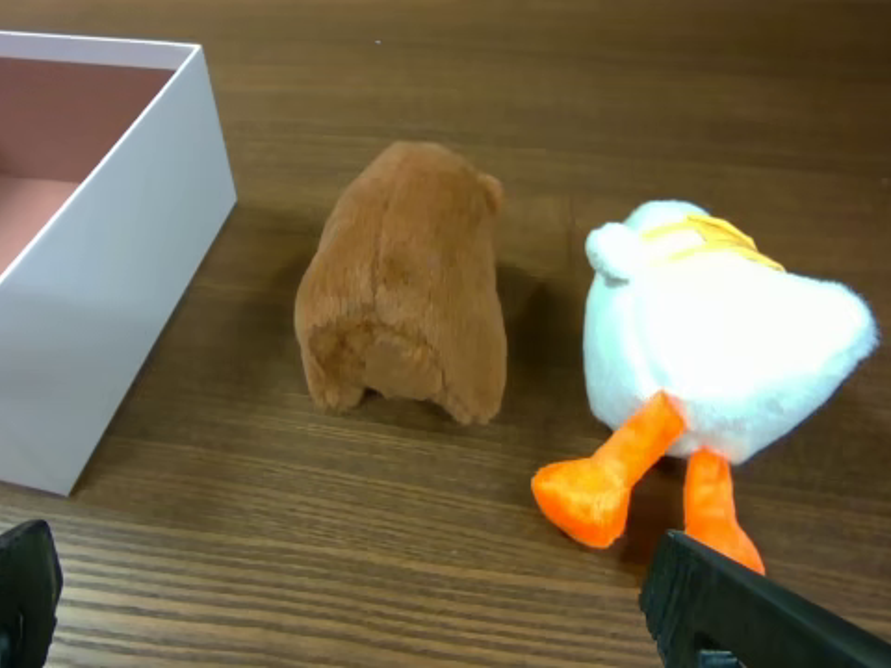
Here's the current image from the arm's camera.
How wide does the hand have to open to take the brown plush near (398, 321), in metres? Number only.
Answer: 0.073
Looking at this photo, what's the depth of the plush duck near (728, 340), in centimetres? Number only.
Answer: 19.4
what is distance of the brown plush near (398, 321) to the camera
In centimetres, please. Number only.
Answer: 20.5
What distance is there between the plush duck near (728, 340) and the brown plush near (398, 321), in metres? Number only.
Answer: 0.107
